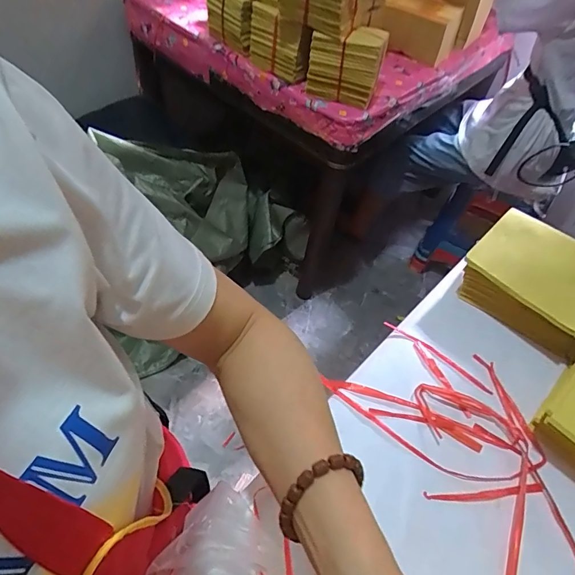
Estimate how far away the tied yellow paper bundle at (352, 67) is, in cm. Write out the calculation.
Endpoints: (308, 66), (381, 66)
Actual size ≈ 17.8 cm
Size in pixels = 381 - 308 = 73 px
Focal length ≈ 420 px
Distance from the camera = focal length · actual size / size in pixels = 420 · 17.8 / 73 = 102.4 cm
